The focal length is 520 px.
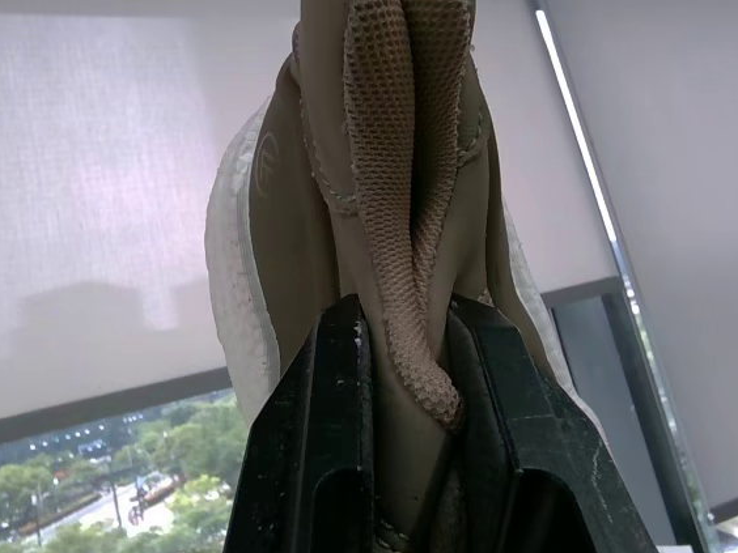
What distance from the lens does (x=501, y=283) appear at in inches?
3.92

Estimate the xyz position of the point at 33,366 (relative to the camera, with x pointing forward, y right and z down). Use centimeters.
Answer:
(66.4, -44.1, 11.9)

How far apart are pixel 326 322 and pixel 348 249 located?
0.01 metres

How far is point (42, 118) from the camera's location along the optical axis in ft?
2.28

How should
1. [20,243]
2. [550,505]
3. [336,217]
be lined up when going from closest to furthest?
[550,505] < [336,217] < [20,243]

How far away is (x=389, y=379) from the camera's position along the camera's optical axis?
7.4cm

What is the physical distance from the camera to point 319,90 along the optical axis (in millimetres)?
78

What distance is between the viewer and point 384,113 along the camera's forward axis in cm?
7.0

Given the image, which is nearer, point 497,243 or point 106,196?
point 497,243

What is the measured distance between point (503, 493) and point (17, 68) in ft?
2.84

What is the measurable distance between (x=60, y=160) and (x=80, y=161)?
0.03m

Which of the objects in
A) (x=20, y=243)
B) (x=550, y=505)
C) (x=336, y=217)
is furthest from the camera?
(x=20, y=243)

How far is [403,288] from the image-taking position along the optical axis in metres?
0.08

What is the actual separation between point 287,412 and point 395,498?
0.02 metres

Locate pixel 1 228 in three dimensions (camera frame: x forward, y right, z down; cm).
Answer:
(65.8, -48.1, -6.3)

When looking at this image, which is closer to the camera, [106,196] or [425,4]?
[425,4]

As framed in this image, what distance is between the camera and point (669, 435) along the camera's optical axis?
0.81 metres

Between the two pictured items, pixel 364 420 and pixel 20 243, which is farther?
pixel 20 243

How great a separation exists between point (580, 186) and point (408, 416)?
3.585 feet

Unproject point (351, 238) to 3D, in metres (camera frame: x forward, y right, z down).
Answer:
(0.081, -0.003, -0.006)

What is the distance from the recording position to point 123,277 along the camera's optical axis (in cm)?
71.3

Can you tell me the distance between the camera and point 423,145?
0.08m

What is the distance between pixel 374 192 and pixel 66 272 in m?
0.73
